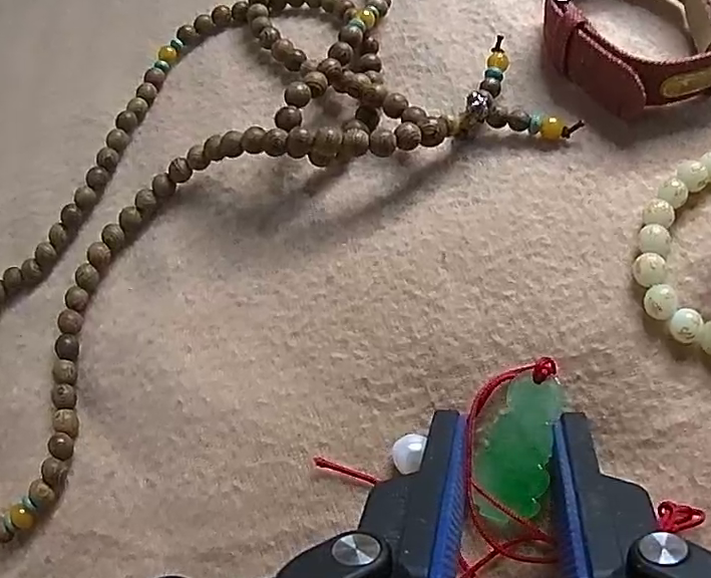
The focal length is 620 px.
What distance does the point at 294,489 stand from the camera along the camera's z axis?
0.126 m

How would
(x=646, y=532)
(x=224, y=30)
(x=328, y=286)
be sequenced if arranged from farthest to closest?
(x=224, y=30) > (x=328, y=286) > (x=646, y=532)

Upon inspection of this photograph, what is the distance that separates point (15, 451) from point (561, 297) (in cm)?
14.3

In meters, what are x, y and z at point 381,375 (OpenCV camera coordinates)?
(0.005, 0.019, 0.133)

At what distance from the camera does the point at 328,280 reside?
144 mm

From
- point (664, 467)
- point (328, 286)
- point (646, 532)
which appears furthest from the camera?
point (328, 286)

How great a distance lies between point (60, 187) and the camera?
0.173 m

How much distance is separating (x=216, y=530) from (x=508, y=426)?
67mm

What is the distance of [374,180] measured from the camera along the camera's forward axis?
153mm

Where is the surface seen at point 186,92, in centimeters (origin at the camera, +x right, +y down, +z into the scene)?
(-5.4, -5.8, 17.8)

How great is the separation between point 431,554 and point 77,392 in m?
0.104

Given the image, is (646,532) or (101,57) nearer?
(646,532)

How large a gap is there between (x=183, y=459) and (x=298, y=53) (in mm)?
113

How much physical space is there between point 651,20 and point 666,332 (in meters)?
0.103

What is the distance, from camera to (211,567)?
4.82 inches

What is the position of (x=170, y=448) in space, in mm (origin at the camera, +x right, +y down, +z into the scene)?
(-44, 36, 135)

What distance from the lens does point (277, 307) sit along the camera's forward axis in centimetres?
14.4

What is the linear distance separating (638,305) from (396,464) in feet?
0.209

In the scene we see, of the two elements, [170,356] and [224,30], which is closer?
[170,356]

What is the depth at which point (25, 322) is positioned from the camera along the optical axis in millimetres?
156

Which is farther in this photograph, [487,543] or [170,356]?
[170,356]

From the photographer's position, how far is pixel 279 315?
0.143m

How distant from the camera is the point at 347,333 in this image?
138 millimetres
